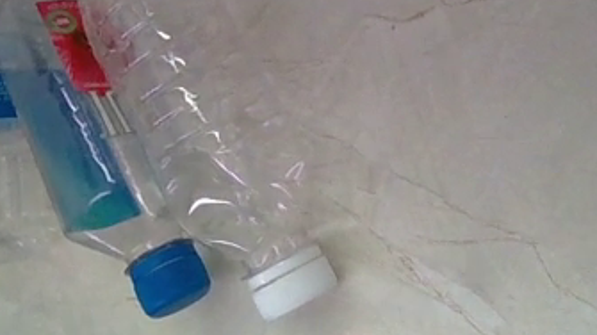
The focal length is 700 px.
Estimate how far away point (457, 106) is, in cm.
24.6
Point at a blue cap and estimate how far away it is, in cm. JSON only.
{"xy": [170, 275], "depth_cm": 28.4}
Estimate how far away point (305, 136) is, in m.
0.286
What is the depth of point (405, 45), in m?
0.258
